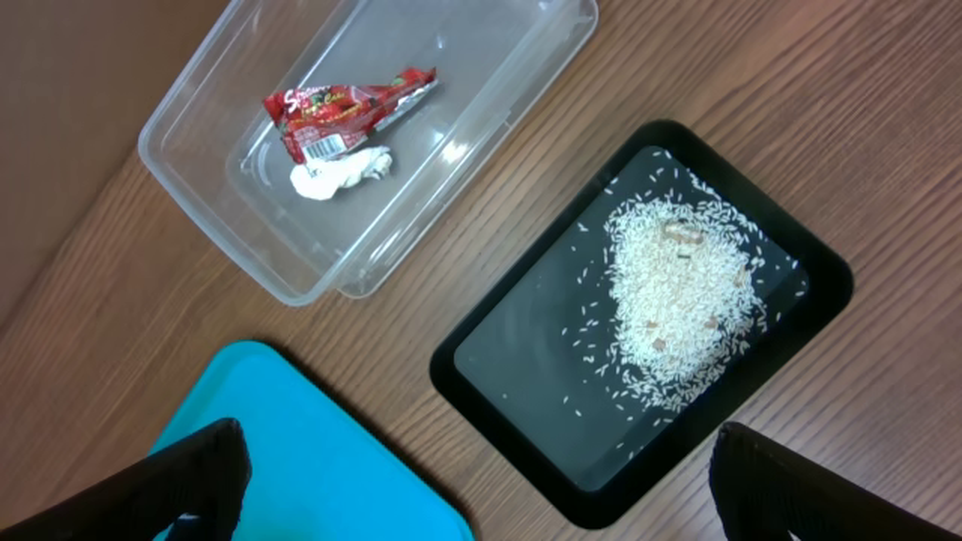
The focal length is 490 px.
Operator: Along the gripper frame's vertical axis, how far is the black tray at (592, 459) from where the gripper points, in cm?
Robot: Down by 24 cm.
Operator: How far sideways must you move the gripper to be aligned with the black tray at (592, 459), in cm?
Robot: Right by 10 cm.
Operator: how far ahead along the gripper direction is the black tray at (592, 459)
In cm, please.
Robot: 23 cm.
